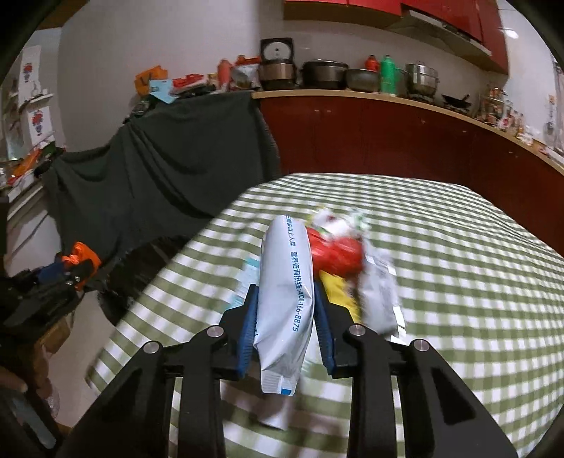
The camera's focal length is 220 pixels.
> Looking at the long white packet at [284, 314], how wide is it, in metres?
0.027 metres
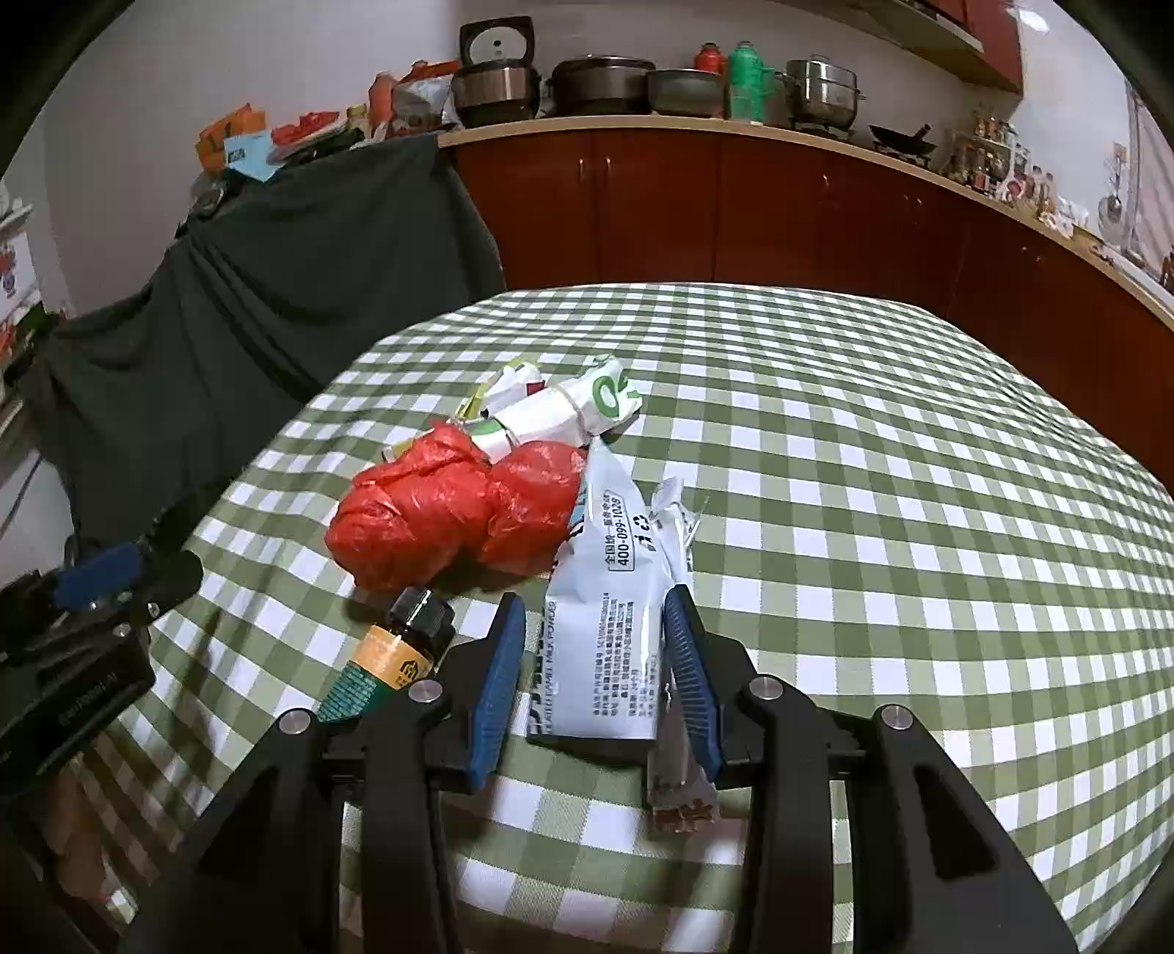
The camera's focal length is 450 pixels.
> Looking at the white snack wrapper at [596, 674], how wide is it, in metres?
0.032 metres
